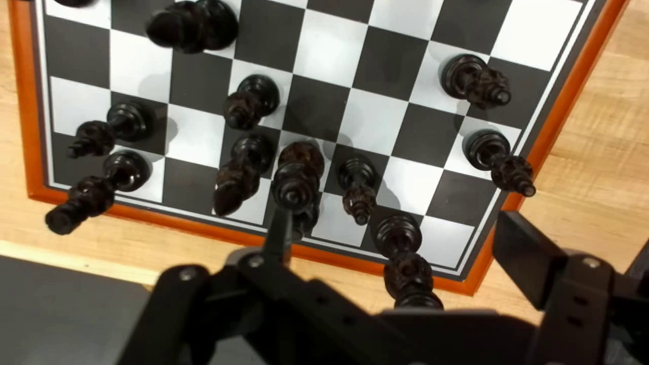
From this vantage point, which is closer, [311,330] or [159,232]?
[311,330]

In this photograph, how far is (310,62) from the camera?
240mm

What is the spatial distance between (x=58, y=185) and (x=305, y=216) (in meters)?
0.20

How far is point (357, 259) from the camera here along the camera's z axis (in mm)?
308

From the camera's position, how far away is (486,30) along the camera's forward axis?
0.23m

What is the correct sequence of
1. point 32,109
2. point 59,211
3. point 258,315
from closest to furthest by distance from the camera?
point 258,315 → point 59,211 → point 32,109

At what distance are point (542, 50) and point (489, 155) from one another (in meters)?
0.07

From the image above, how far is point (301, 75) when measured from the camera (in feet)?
0.80

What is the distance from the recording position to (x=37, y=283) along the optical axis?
1.49 meters

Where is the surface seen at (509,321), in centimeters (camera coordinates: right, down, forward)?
(4.6, 3.4, 9.2)

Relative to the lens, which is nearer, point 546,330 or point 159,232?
point 546,330

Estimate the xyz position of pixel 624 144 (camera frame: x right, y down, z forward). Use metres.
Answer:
(0.220, -0.028, 0.273)

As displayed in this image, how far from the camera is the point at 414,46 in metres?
0.23

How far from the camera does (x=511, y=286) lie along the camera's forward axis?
32.0cm

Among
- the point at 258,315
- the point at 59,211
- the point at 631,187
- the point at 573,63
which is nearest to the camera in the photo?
the point at 258,315

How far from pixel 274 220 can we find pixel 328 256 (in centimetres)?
17.2

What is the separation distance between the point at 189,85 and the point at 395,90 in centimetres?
13.8

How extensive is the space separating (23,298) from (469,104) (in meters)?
1.92

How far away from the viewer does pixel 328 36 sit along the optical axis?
0.23 m

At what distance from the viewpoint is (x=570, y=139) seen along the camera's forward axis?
27.3 centimetres

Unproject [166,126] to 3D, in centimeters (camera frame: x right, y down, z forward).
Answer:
(-11.2, -4.0, 26.3)

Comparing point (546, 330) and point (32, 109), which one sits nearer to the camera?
point (546, 330)

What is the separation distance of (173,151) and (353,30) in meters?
0.15
